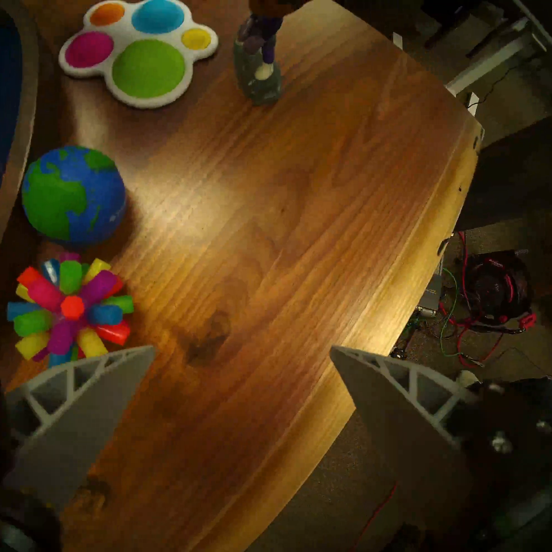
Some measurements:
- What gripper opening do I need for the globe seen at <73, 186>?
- 5.9 centimetres
